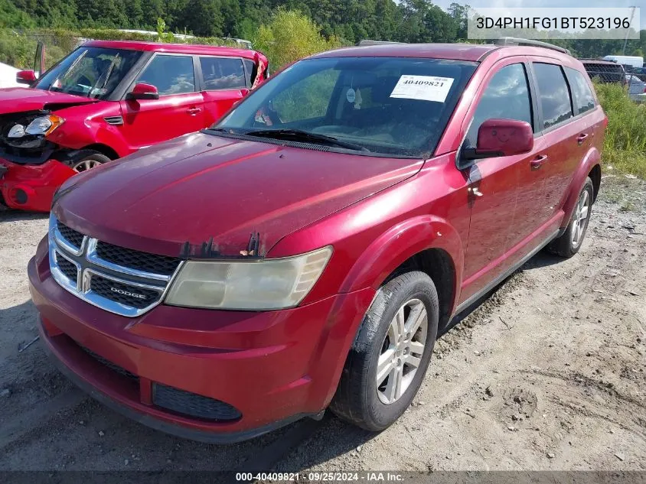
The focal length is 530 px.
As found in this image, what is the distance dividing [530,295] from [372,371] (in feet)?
7.95

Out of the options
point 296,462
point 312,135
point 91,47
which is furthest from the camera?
point 91,47

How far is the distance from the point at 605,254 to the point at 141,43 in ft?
18.4

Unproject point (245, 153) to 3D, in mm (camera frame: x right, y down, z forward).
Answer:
(-406, -464, 2764)

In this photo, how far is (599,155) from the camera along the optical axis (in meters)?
4.82

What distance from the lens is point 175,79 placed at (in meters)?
6.36

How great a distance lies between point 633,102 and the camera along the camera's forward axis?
39.3ft

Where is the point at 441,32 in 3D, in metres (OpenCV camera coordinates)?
(4.94, -8.75, 22.04)

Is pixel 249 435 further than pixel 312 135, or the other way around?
pixel 312 135

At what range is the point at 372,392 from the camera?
2310mm

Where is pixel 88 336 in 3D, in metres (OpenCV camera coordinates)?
(-0.94, 0.38, 2.12)

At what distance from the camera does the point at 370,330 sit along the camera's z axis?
2.19m

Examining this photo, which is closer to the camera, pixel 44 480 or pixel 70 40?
pixel 44 480

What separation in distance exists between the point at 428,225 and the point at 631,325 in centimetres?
227

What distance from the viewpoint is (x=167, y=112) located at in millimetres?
6122

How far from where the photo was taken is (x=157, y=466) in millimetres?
2321

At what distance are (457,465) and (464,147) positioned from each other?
5.13ft

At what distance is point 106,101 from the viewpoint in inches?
225

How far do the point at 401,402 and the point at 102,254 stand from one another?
61.3 inches

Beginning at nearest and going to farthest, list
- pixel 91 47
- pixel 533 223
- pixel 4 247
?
pixel 533 223
pixel 4 247
pixel 91 47

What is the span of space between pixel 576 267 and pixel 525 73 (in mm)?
2063

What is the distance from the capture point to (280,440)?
2.50 metres
